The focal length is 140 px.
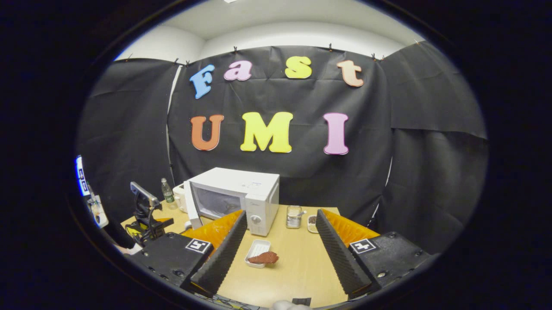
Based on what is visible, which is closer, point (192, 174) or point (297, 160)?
point (297, 160)

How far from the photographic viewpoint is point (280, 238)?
0.55m

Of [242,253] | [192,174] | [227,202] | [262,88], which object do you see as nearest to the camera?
[242,253]

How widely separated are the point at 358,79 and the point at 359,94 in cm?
15.1

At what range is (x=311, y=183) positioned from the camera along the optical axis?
3.024 feet

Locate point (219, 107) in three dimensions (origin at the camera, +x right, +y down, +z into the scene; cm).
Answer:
(-45.0, -44.6, 92.7)

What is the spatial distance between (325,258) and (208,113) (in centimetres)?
127.4

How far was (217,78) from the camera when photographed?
0.87m

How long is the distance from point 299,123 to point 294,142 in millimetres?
150

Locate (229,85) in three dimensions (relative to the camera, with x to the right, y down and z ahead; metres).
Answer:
(-0.384, -0.653, 0.888)

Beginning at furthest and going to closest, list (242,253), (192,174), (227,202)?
(192,174) → (227,202) → (242,253)

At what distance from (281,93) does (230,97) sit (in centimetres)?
38.6

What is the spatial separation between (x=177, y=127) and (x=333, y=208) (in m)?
1.47

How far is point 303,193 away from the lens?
94.7 centimetres

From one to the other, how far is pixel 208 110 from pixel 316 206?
117.9 cm

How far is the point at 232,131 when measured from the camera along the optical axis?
957mm

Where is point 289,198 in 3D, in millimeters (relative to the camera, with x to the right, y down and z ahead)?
(83, 329, 976)

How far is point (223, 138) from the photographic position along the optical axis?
97.4cm

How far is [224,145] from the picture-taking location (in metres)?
0.98

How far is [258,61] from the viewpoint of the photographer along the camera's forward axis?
821 millimetres

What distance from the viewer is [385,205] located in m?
0.74

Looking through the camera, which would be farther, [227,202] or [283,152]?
[283,152]

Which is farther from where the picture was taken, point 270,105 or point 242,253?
point 270,105
